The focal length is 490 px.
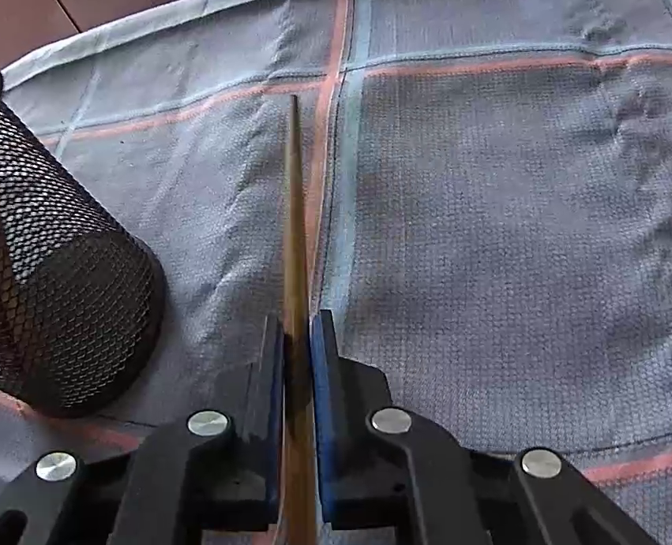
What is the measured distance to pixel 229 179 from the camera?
0.183 metres

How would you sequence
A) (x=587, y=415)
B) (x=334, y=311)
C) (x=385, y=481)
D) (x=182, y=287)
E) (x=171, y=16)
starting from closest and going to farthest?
(x=385, y=481), (x=587, y=415), (x=334, y=311), (x=182, y=287), (x=171, y=16)

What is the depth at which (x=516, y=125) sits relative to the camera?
0.160 meters

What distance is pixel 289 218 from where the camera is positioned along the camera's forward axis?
5.86 inches

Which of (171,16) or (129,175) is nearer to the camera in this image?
(129,175)

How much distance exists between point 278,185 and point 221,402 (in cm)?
10.2

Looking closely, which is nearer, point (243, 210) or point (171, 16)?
point (243, 210)

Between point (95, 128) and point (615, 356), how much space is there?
26.4 centimetres

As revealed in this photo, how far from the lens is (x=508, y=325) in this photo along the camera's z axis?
0.131 metres

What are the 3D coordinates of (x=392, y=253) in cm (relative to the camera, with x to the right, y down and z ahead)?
(1.8, -0.6, 15.1)

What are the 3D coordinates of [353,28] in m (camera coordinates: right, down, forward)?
(0.010, -0.113, 0.206)

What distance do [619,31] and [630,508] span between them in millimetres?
185

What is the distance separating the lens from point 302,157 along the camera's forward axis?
177 millimetres

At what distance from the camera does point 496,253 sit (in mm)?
141

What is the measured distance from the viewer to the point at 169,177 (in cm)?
19.9

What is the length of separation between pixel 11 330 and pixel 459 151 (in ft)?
0.508

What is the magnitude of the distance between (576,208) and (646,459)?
79 millimetres

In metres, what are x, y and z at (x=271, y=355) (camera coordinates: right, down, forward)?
(-0.014, 0.018, 0.103)

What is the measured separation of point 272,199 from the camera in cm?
17.3

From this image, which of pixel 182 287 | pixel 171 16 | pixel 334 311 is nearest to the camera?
pixel 334 311

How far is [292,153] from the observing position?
0.169 metres

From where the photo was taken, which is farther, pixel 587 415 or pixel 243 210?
pixel 243 210

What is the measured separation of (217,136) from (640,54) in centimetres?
18.7
